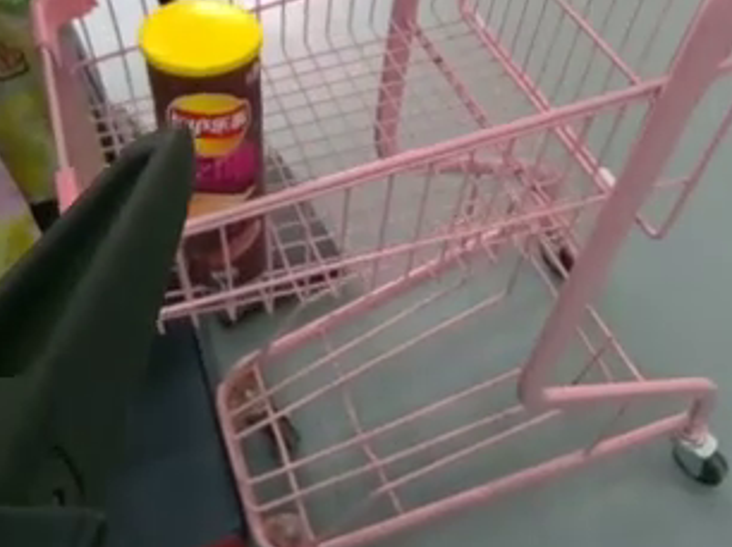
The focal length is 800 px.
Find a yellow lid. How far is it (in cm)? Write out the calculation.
Position in the image: (199, 34)
Edge pixels: (139, 37), (261, 37)
Span in the image = 261 - 139 = 122 px
Physical span: about 7.3 cm
Depth = focal length * physical span / span in the image = 800 * 7.3 / 122 = 47.9 cm
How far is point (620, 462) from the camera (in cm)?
111.3
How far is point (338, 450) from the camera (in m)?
1.09
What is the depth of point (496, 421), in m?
1.13
